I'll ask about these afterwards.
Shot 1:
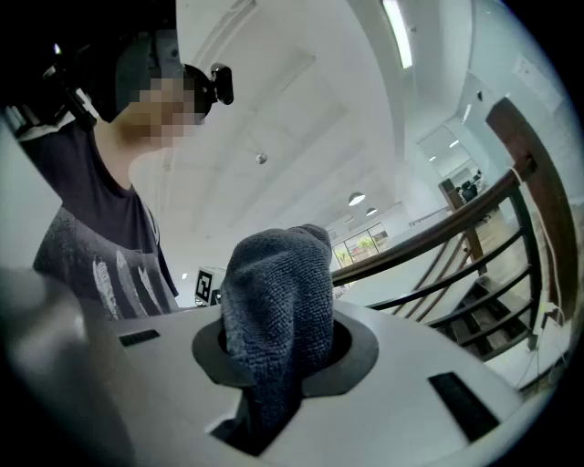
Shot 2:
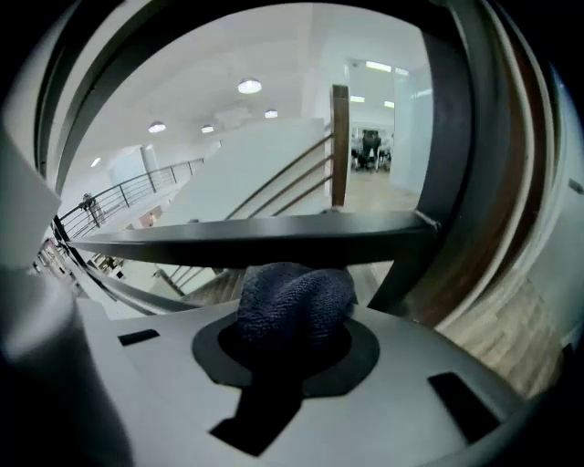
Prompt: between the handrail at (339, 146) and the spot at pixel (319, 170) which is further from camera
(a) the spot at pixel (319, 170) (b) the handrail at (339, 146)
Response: a

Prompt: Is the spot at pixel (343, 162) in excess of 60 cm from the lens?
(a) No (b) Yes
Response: b

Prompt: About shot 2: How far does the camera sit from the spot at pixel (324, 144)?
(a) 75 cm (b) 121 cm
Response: b

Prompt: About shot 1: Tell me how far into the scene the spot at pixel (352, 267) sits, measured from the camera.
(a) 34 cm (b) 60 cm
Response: b

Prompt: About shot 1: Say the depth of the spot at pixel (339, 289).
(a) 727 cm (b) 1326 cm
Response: a

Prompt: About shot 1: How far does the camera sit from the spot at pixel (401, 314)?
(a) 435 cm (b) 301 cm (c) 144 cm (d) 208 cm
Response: c

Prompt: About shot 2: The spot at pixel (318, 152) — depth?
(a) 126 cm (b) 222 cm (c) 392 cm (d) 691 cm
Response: a

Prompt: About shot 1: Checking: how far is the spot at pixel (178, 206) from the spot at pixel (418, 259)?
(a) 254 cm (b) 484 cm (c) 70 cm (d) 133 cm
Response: b

